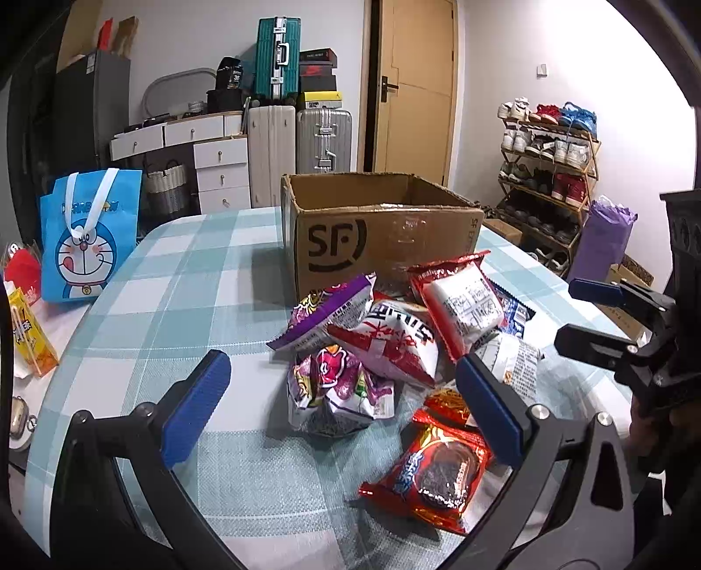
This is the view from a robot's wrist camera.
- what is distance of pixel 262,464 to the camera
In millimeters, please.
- 153 millimeters
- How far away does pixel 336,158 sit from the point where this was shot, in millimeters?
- 1792 millimeters
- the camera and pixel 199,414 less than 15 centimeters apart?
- yes
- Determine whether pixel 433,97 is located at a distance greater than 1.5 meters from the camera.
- yes
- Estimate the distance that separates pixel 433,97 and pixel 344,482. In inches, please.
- 117.6 inches
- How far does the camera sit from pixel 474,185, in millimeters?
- 2490 millimeters
